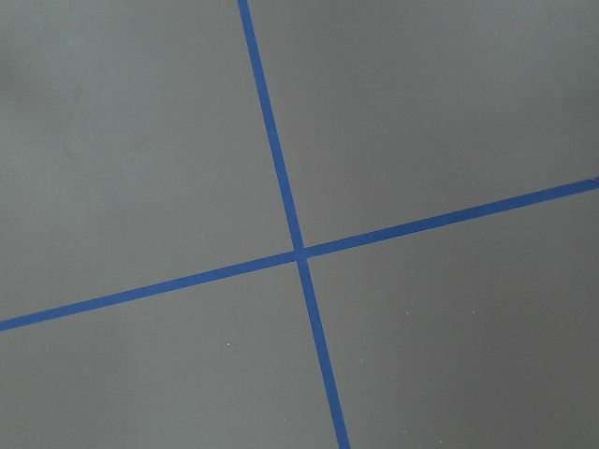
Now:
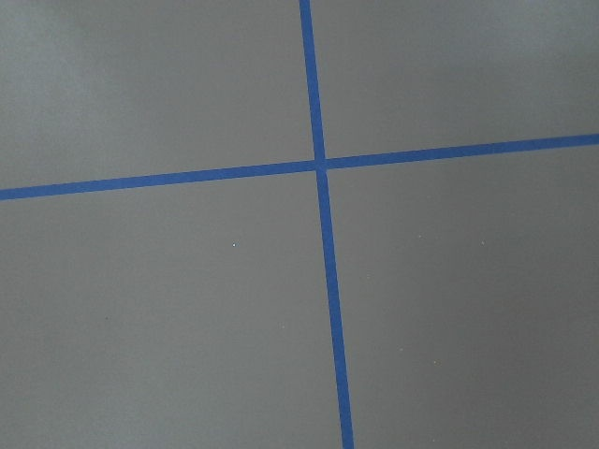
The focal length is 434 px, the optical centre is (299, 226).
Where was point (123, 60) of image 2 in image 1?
[108, 183]
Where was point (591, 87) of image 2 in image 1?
[565, 135]
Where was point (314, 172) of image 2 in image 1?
[294, 263]
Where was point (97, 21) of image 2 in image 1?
[82, 151]
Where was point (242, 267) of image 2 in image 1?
[239, 365]
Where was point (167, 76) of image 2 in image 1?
[148, 191]
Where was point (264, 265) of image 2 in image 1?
[259, 360]
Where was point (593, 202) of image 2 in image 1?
[586, 254]
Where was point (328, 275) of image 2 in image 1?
[322, 363]
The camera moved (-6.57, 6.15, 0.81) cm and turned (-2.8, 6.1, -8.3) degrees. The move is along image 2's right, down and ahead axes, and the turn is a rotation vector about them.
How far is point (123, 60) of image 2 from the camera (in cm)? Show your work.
Match in image 1: (108, 183)
Lens distortion: small
With the camera's turn undone = (108, 183) rotated by (2.8, -6.1, 8.3) degrees = (59, 126)
Shift in y = 126 − 60 = 66 px
Pixels from centre = 126 − 226 = -100 px
Depth = (focal length × move down − pixels from centre × move ahead) / shift = (434 × 6.15 − (-100) × 0.81) / 66 = (2669.1 − (-81)) / 66 = 2750.1 / 66 = 41.7 cm
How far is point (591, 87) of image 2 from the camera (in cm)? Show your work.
Match in image 1: (565, 135)
Lens distortion: small
With the camera's turn undone = (565, 135) rotated by (2.8, -6.1, 8.3) degrees = (518, 153)
Shift in x = 518 − 591 = -73 px
Pixels from centre = 518 − 299 = 219 px
Depth = (focal length × move right − pixels from centre × move ahead) / shift = (434 × (-6.57) − 219 × 0.81) / (-73) = (-2851.38 − 177.39) / (-73) = -3028.77 / (-73) = 41.5 cm
